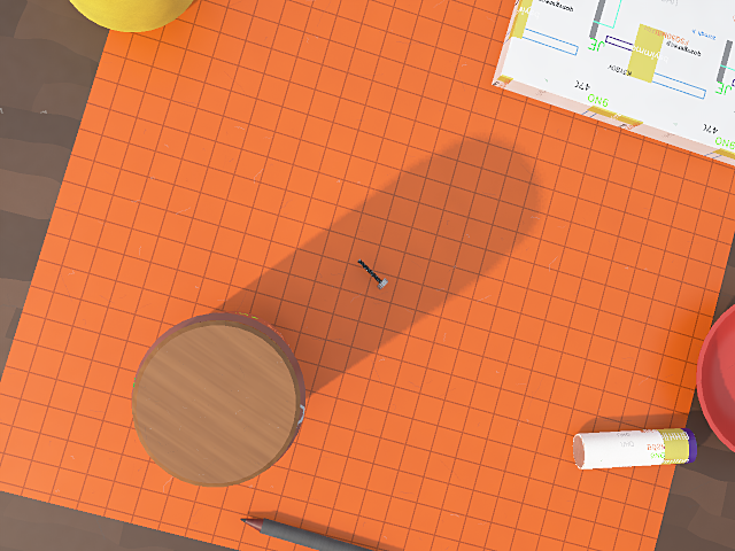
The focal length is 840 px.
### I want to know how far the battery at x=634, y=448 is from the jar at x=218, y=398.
27.5 centimeters

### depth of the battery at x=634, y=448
49.7 centimeters

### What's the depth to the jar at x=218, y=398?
33.9 centimeters

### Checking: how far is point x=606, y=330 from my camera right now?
51.9 centimeters

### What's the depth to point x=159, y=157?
49.1 centimeters

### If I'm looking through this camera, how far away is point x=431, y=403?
50.4 centimeters

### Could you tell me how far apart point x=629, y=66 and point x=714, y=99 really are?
5.7 centimeters

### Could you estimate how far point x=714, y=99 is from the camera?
51.0 centimeters

